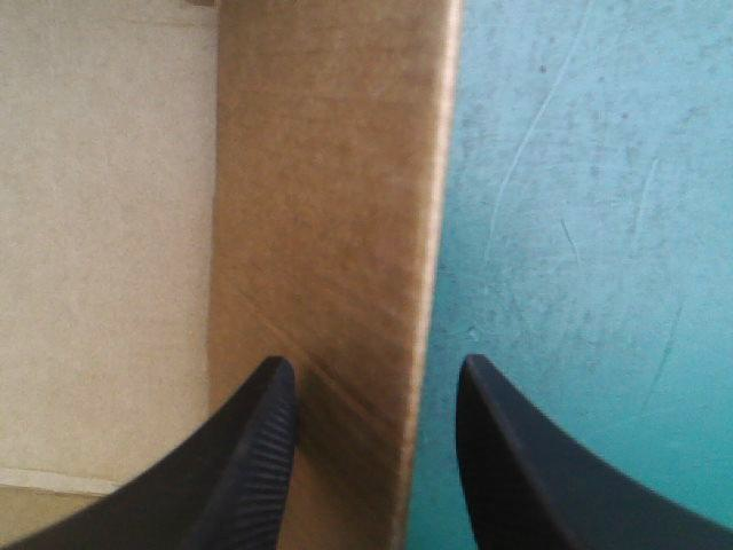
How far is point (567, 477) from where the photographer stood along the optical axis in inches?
2.97

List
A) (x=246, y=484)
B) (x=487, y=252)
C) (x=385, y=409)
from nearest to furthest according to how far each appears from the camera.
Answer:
(x=246, y=484)
(x=385, y=409)
(x=487, y=252)

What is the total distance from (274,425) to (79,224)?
136mm

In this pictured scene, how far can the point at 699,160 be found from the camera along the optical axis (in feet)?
0.627

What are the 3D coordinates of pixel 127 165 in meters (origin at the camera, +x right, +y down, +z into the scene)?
(-0.081, -0.028, 0.196)

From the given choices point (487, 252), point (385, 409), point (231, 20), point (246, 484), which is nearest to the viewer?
point (246, 484)

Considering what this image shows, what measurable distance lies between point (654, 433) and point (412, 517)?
0.306 ft

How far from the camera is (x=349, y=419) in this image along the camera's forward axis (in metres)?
0.114

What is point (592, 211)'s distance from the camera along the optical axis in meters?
0.195

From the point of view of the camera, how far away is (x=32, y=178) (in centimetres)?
19.7

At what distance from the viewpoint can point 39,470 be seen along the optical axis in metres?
0.214

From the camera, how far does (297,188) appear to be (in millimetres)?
134

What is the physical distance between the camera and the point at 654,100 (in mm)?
189

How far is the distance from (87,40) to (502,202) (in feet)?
0.489

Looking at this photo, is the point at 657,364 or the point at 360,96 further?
the point at 657,364

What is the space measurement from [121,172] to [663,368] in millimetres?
201

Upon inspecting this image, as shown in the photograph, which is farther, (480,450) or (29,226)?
(29,226)

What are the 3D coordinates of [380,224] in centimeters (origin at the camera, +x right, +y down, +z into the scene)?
(0.3, -0.4, 10.3)

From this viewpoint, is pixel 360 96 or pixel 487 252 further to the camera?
pixel 487 252

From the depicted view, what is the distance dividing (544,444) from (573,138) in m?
0.133

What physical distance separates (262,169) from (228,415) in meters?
0.078

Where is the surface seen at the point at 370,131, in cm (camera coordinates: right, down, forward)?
(0.1, -2.2, 10.6)

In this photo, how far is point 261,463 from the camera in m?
0.091
